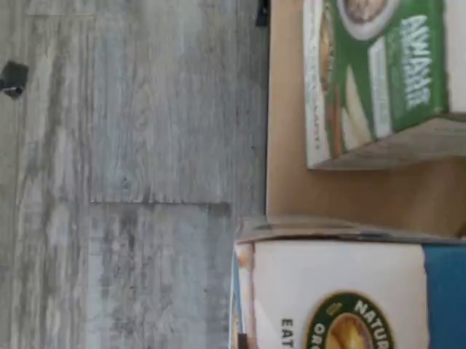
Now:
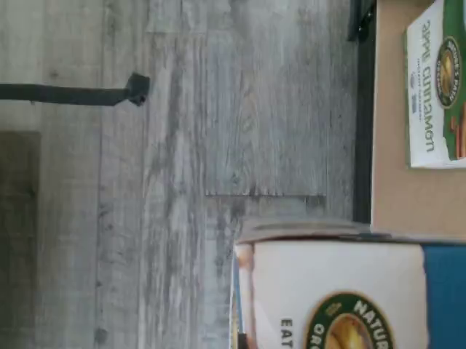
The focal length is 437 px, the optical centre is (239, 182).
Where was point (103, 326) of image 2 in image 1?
out of view
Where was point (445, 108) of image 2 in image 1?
[325, 94]
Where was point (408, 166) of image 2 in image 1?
[306, 167]
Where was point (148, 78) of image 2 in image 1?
[26, 67]
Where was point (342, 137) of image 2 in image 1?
[250, 136]
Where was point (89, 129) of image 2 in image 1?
out of view
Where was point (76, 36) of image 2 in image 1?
out of view
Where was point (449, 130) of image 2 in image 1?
[328, 121]
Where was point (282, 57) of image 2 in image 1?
[181, 43]
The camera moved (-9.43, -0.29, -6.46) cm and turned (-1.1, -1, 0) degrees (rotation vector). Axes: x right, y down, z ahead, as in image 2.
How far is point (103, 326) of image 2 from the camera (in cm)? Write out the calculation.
Same point in image 1: out of view, so can't triangulate
Depth by eye ≈ 47.6 cm
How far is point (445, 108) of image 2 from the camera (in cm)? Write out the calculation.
Same point in image 1: (325, 94)
Lens distortion: small
With the camera's turn undone = (325, 94) rotated by (1.1, 1, 0) degrees = (333, 85)
Shift in x = 333 − 445 = -112 px
Pixels from centre = 333 − 239 = 94 px
Depth = (focal length × move right − pixels from centre × move ahead) ÷ shift = (437 × (-9.43) − 94 × (-6.46)) ÷ (-112) = (-4120.91 − (-607.24)) ÷ (-112) = -3513.67 ÷ (-112) = 31.4 cm
